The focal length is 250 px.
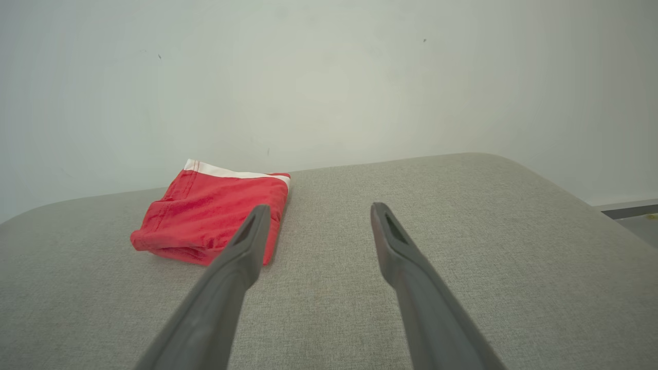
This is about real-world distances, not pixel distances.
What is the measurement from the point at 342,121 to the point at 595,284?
506 mm

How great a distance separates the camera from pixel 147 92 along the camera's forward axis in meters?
0.562

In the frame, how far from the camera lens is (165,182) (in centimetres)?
66.3

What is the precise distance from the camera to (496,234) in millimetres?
261

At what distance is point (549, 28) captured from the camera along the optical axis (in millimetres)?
489

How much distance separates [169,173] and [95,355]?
1.795 feet

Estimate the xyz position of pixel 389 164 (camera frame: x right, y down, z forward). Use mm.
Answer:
(110, -71, 456)

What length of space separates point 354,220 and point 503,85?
1.686ft

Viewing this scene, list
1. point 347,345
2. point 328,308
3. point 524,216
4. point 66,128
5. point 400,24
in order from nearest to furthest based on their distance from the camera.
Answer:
point 347,345
point 328,308
point 524,216
point 400,24
point 66,128

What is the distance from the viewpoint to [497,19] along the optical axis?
0.487 m

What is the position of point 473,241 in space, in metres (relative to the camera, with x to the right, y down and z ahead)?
(0.148, 0.039, 0.256)

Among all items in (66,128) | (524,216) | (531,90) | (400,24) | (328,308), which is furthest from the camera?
(66,128)

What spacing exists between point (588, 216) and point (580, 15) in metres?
0.494

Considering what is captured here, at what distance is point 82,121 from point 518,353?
0.907 meters

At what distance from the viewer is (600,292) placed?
19.5cm

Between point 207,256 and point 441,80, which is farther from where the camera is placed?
point 441,80

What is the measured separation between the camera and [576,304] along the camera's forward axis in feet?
0.623

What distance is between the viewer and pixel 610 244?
237 mm

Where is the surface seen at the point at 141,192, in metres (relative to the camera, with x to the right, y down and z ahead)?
(-0.361, -0.020, 0.476)

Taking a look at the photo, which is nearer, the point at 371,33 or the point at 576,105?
the point at 371,33

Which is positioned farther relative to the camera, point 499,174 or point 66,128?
point 66,128

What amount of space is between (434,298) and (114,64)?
766 millimetres

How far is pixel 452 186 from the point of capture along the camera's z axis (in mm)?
352
